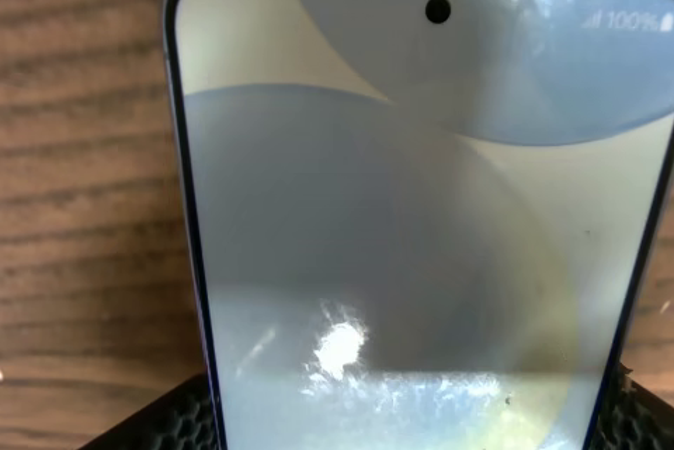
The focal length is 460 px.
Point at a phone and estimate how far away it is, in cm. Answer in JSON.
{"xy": [430, 125], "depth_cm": 6.6}
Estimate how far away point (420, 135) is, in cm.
6.7
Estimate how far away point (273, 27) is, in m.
0.062
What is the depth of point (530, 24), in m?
0.061
